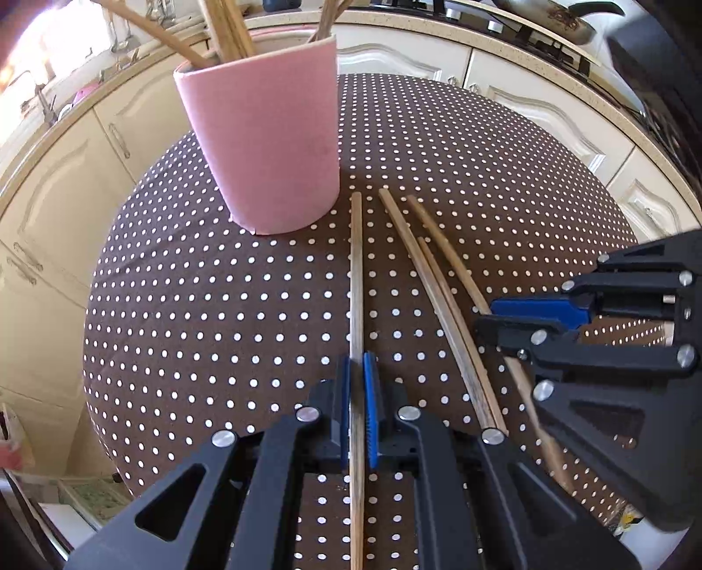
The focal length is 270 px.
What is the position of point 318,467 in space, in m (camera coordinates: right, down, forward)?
(-0.010, 0.050, 0.065)

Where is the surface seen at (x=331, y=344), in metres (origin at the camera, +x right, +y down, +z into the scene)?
(-0.010, 0.025, 0.131)

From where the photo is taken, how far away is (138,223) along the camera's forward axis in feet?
0.542

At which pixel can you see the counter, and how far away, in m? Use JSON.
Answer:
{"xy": [197, 316], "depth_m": 0.135}

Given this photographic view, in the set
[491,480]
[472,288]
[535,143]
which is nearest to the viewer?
[491,480]

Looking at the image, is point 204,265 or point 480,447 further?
point 204,265

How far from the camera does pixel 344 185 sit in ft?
0.585

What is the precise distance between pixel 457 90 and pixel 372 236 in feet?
1.031

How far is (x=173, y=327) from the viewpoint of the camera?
131 millimetres

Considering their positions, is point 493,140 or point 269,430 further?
point 493,140

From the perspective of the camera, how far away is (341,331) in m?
0.134

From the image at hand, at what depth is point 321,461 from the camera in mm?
65

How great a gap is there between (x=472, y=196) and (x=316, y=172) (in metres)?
0.118

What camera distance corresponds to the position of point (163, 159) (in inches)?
8.03

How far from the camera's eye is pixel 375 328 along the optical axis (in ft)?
0.445

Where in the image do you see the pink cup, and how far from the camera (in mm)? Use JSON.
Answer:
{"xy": [267, 145], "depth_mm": 104}

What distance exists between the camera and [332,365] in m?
0.126

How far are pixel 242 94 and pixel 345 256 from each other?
4.01 inches

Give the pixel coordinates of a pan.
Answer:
[566, 17]

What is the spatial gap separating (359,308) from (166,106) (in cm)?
91.7
